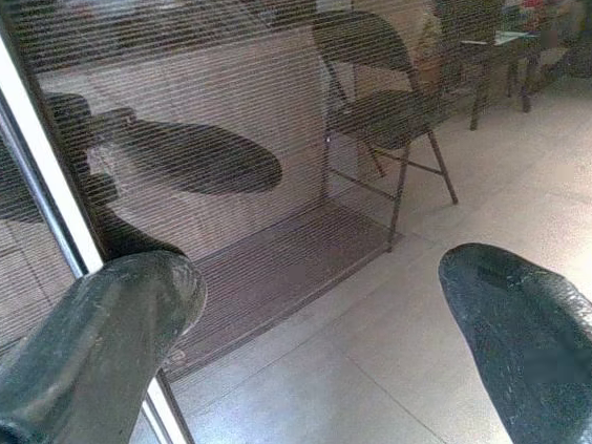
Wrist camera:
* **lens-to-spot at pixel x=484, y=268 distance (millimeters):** 91
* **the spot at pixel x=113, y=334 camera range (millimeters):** 68
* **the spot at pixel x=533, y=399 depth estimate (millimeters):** 75
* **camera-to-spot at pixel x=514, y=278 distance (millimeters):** 79
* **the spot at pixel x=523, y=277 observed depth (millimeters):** 78
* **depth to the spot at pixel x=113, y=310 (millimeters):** 68
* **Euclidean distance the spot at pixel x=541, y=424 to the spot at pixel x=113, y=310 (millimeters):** 75
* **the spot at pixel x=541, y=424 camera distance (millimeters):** 74
